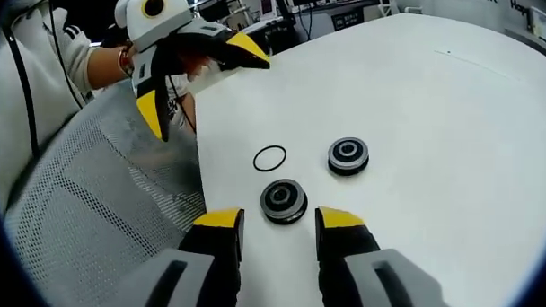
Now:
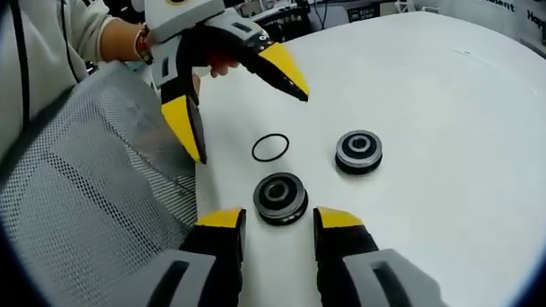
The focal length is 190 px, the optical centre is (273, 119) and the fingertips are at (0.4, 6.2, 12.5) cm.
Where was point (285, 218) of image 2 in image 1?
[288, 218]
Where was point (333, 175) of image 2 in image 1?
[327, 178]
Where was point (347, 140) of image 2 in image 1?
[337, 147]
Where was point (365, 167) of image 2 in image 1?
[354, 168]
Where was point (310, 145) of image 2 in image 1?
[304, 153]
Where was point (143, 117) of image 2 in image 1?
[136, 137]
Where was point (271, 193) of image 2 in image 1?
[275, 197]
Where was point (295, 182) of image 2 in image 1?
[296, 187]
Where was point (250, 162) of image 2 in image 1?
[252, 171]
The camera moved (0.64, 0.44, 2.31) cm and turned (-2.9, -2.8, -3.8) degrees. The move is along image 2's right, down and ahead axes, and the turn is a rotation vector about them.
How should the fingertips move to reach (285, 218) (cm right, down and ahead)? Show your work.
In image 1: (288, 218)
Lens distortion: too large to triangulate
Depth by eye ≈ 12.6 cm
Right of the camera ≈ 0.9 cm
Down from the camera ≈ 7.3 cm
From the fingertips = (right, down, depth) - fingertips = (0.9, 7.3, 12.6) - (0.4, 6.2, 12.5) = (0.5, 1.1, 0.1) cm
Between the fingers? maybe
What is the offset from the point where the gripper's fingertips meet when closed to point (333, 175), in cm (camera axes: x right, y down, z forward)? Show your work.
In image 1: (327, 178)
Lens distortion: small
Without the rotation = (327, 178) rotated by (2.9, 2.8, 3.8) degrees = (333, 172)
Shift in y = 172 - 175 = -3 px, too small to triangulate
Depth by eye ≈ 15.8 cm
Right of the camera ≈ 5.4 cm
Down from the camera ≈ 5.0 cm
From the fingertips = (right, down, depth) - fingertips = (5.4, 5.0, 15.8) - (0.4, 6.2, 12.5) = (5.0, -1.2, 3.3) cm
Between the fingers? no
